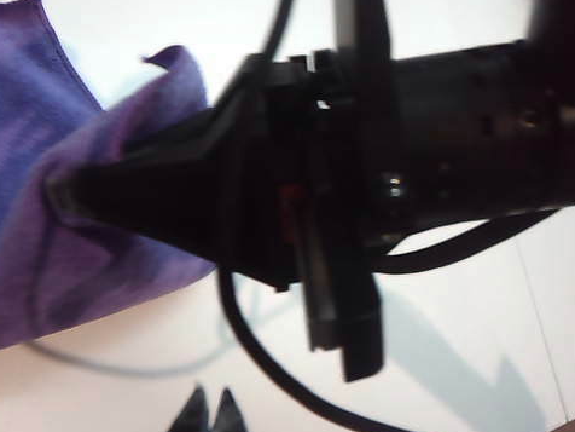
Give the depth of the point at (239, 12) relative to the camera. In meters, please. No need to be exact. around 0.44 m
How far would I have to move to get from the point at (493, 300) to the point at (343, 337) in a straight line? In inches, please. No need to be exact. around 19 in
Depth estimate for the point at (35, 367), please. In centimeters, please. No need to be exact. around 29 cm
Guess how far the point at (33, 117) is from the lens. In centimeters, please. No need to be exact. around 31 cm
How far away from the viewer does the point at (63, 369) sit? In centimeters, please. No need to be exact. around 29 cm
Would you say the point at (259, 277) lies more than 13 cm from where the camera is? yes
